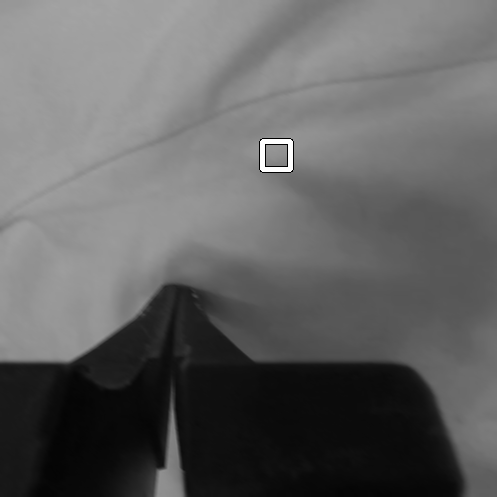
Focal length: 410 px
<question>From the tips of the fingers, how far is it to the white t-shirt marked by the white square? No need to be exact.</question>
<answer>6 centimetres</answer>
